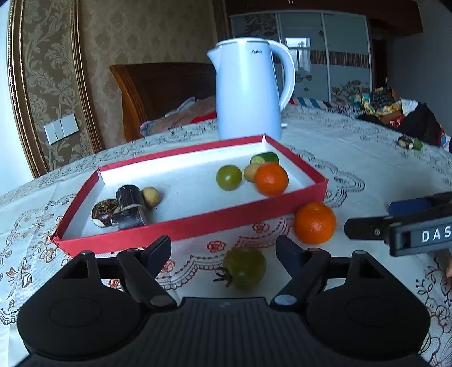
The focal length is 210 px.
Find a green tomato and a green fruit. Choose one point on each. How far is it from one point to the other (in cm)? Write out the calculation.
Green tomato: at (243, 268), depth ≈ 14.7 cm
Green fruit: at (228, 176), depth ≈ 26.9 cm
Difference in the image plane ≈ 7.4 cm
Depth difference = 26.9 − 14.7 = 12.2 cm
Distance = √(difference in the image plane² + depth difference²) = √(7.4² + 12.2²) = 14.3 cm
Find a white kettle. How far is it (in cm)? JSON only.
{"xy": [250, 105], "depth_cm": 41.1}
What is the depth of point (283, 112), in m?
0.70
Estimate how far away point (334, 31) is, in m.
2.37
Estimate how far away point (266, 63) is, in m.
0.38
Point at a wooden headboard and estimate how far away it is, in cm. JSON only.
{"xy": [154, 88], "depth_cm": 123.5}
